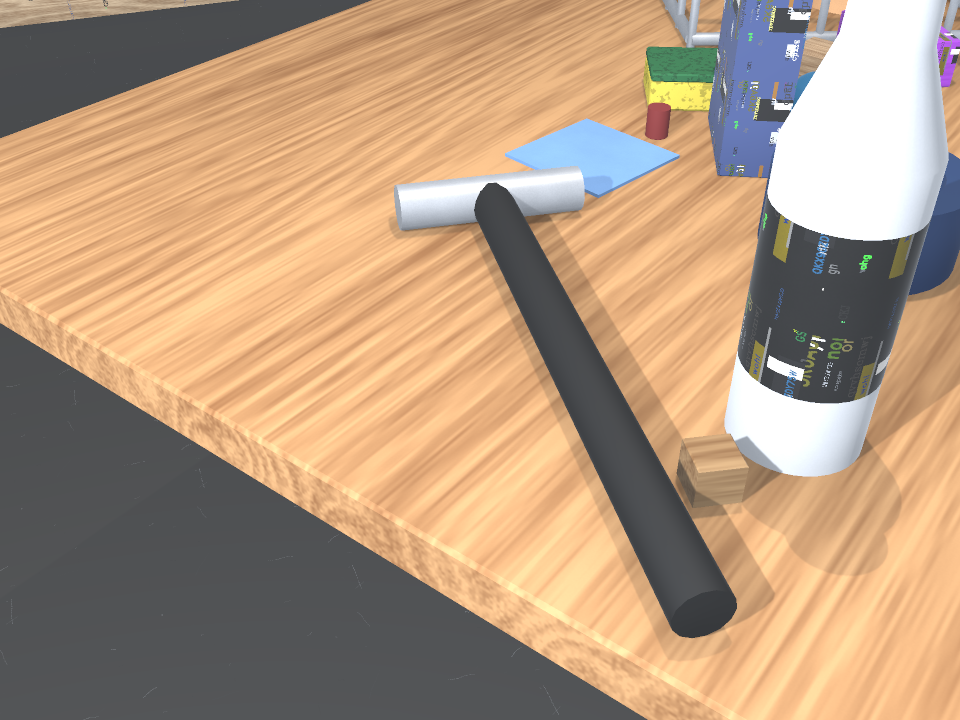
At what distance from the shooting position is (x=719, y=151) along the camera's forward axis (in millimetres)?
653

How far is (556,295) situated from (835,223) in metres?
0.163

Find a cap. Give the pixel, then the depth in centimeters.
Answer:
(658, 121), 69.2 centimeters

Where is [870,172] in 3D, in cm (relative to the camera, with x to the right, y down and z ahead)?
(13.4, -6.4, 34.9)

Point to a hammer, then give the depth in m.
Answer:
(584, 381), 0.445 m

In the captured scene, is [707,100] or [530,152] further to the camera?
[707,100]

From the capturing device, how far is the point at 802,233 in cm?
37.2

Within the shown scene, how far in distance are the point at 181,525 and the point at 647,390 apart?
1068 mm

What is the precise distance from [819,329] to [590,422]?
100mm

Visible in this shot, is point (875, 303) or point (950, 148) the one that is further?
point (950, 148)

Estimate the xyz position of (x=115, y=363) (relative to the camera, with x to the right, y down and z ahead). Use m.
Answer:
(-0.181, 0.002, 0.504)

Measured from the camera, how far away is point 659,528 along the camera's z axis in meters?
0.375

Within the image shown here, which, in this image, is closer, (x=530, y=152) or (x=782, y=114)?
(x=782, y=114)

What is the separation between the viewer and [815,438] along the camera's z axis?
0.419m

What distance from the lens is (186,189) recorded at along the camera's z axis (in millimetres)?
642

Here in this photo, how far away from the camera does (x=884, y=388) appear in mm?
480

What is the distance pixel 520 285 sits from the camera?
0.515m

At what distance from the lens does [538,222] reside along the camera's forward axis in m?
0.608

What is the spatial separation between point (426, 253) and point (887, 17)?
0.301 m
